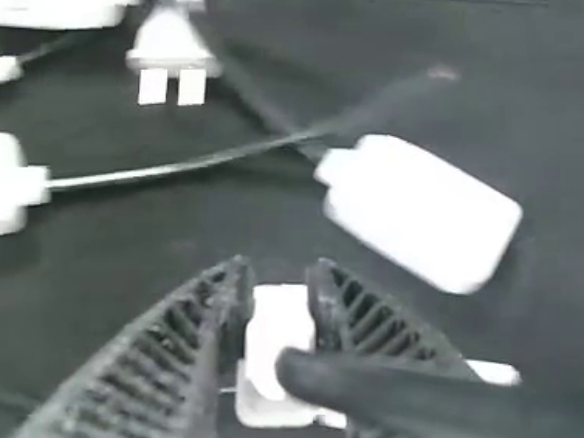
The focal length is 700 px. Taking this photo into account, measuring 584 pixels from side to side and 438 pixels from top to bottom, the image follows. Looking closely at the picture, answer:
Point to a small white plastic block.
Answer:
[268,362]

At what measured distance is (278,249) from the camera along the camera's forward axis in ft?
0.72

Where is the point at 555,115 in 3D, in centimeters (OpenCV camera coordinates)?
(8.9, -3.5, 23.2)

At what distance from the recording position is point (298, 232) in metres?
0.22

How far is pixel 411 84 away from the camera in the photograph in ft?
0.77

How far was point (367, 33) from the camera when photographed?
23.9cm

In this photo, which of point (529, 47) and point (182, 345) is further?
point (529, 47)

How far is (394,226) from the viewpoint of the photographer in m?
0.21

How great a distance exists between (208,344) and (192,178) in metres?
0.12

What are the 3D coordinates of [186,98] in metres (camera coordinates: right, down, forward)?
(-0.035, -0.040, 0.231)

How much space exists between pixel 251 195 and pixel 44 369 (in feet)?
0.26

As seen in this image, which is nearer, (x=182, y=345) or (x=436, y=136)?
(x=182, y=345)

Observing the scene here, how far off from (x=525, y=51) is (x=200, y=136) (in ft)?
0.38

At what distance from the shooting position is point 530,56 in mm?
238

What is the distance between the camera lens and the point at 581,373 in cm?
21.0

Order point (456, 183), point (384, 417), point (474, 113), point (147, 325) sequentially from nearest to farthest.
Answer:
1. point (384, 417)
2. point (147, 325)
3. point (456, 183)
4. point (474, 113)

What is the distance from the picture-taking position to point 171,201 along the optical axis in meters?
0.22

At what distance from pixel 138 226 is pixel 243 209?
0.03 meters
